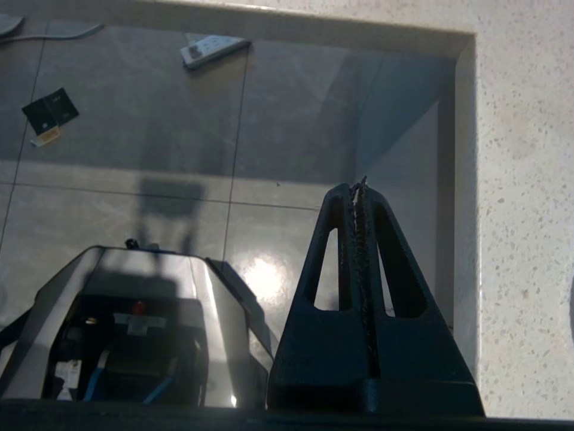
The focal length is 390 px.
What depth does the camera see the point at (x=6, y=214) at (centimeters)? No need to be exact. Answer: 110 cm
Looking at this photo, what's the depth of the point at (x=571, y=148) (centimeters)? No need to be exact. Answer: 24 cm
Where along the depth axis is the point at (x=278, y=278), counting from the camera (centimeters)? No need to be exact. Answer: 103 cm
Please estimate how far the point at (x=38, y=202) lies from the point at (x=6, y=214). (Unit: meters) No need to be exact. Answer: 0.08 m
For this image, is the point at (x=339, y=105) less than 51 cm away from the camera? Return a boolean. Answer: False
